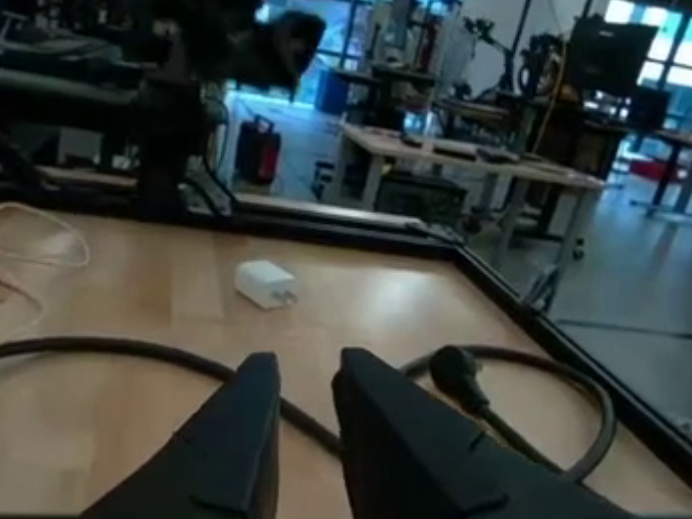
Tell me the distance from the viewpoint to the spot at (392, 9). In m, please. 4.970m.
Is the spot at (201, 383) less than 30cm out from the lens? no
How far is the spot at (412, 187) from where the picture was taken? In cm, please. The depth is 332.0cm.
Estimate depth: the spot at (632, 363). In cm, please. Roughly 315.8cm from the viewpoint.
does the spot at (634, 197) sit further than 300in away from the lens no
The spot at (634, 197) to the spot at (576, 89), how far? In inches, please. Approximately 100.2in.
